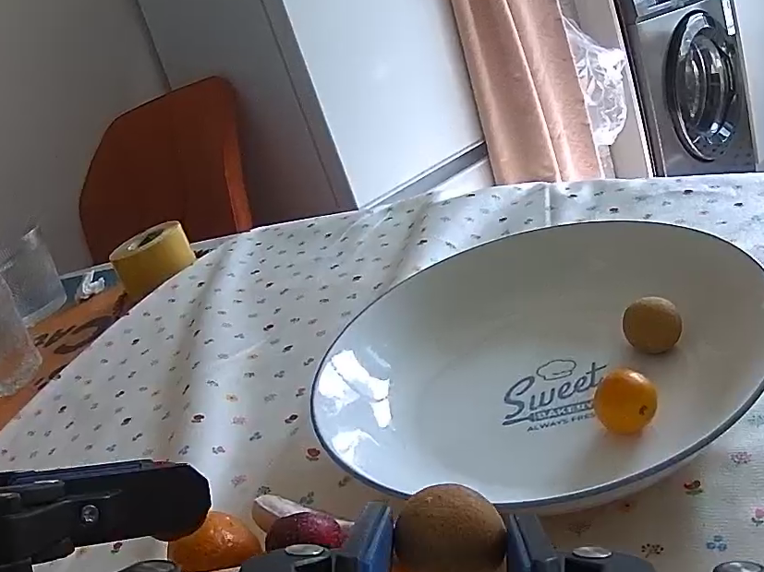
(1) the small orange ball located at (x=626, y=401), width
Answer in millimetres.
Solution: roughly 25 millimetres
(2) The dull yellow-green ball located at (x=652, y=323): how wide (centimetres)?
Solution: roughly 2.7 centimetres
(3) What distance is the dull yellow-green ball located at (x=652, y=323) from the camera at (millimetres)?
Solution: roughly 300 millimetres
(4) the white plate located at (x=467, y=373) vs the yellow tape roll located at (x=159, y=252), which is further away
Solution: the yellow tape roll
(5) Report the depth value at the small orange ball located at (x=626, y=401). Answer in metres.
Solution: roughly 0.260 metres
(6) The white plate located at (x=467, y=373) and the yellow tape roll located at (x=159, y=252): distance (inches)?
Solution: roughly 16.0 inches
